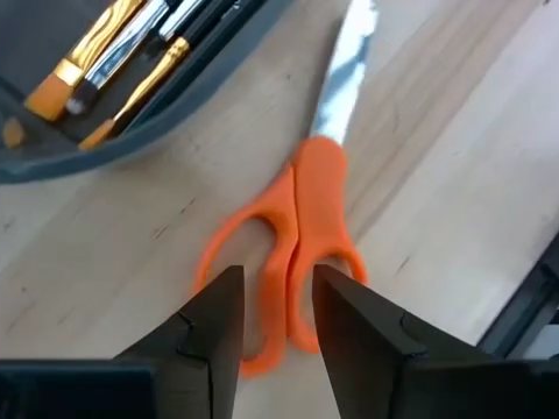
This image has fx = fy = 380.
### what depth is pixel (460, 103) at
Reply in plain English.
I'd say 140 mm.

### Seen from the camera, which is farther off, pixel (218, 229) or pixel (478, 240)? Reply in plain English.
Pixel (478, 240) is further.

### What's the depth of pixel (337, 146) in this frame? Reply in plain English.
123 mm.

